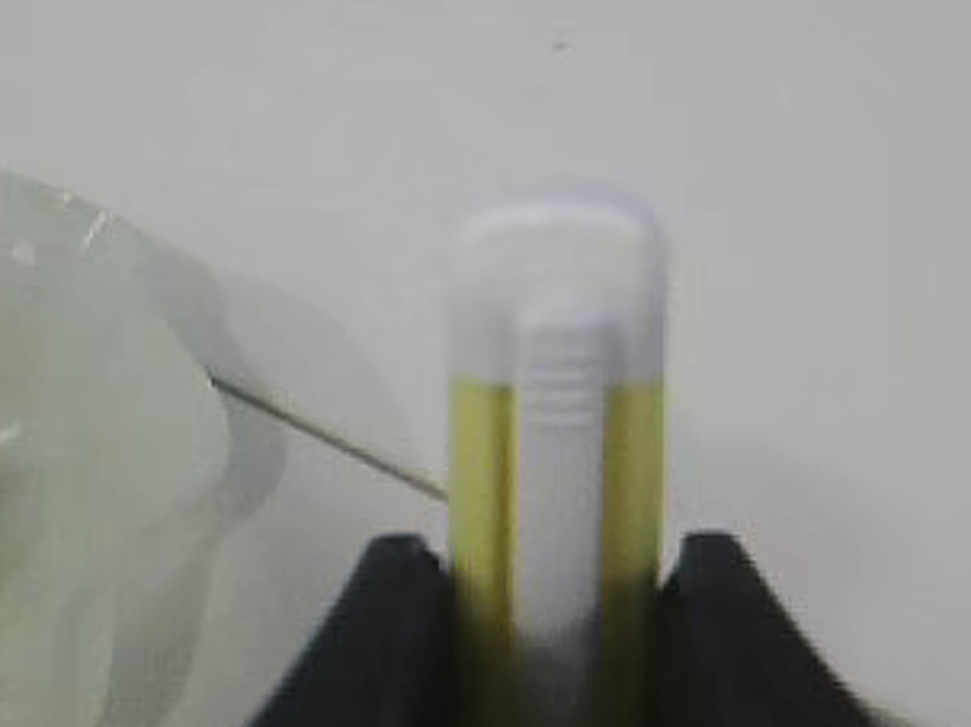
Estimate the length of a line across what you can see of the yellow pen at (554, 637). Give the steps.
Physical size ≈ 1.2 cm
Endpoints: (462, 636), (642, 638)
Size in pixels = √((642 - 462)² + (638 - 636)²) = 180 px
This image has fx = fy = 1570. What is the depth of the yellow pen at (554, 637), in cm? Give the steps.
Depth = focal length × physical size / size in pixels = 1570 × 1.2 / 180 = 10.5 cm
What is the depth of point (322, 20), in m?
0.533
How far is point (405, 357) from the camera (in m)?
0.428
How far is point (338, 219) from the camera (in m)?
0.467
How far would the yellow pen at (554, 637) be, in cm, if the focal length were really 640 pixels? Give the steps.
Depth = focal length × physical size / size in pixels = 640 × 1.2 / 180 = 4.3 cm
